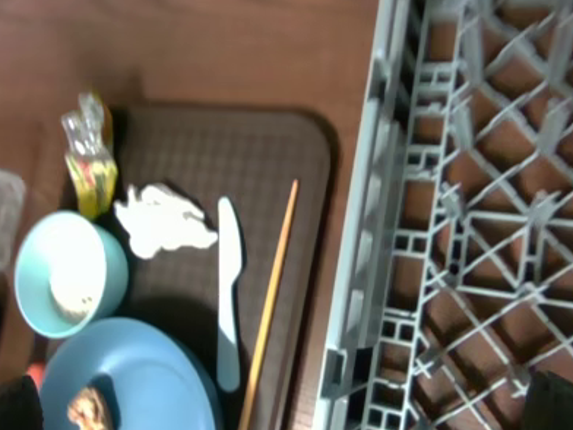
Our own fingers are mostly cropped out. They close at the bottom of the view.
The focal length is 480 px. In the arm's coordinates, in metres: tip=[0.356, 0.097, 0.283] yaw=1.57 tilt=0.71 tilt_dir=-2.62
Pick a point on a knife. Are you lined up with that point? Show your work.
Knife: pixel (230, 239)
Going straight down, the gripper lands at: (436, 350)
Gap right in the image ≈ -0.176 m
Gap up in the image ≈ 0.094 m
Image right, in the arm's axes = (cos(yaw), sin(yaw)) = (cos(1.57), sin(1.57)) = (0.001, 1.000)
Image up, in the arm's axes = (-sin(yaw), cos(yaw)) = (-1.000, 0.001)
Move = gap right × image right + gap up × image up = -0.176 × (0.001, 1.000) + 0.094 × (-1.000, 0.001) = (-0.094, -0.176) m
Goal = tip + move = (0.356, 0.097) + (-0.094, -0.176) = (0.262, -0.079) m
Length of the move = √((-0.094)² + (-0.176)²) = 0.200 m
Lined up (within 0.02 m)? 0.200 ≥ 0.02, so no
